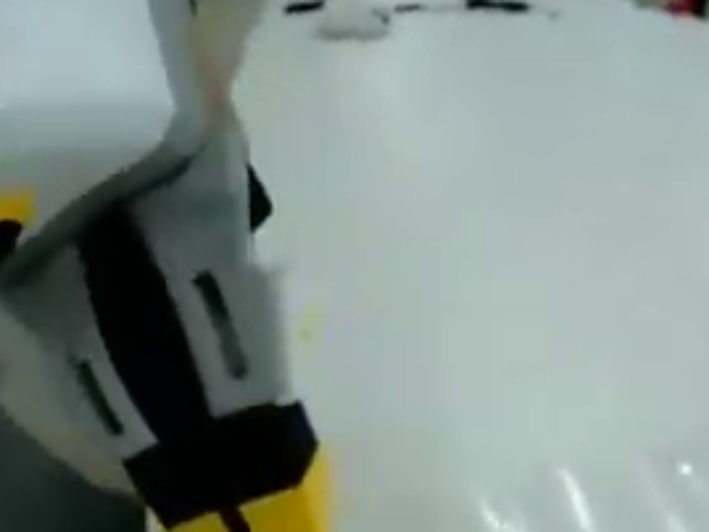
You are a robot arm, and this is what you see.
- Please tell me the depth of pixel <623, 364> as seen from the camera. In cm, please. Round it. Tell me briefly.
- The estimated depth of pixel <623, 364> from the camera is 19 cm.
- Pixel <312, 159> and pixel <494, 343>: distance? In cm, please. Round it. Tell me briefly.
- A straight line from pixel <312, 159> to pixel <494, 343> would be 22 cm long.
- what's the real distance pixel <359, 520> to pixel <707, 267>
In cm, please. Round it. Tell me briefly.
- Between pixel <359, 520> and pixel <707, 267>, the distance is 18 cm.
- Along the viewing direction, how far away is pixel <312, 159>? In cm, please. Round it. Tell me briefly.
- The depth of pixel <312, 159> is 39 cm.
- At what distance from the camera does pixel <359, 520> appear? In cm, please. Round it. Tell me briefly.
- The camera is separated from pixel <359, 520> by 20 cm.
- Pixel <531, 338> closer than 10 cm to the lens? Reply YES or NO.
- NO
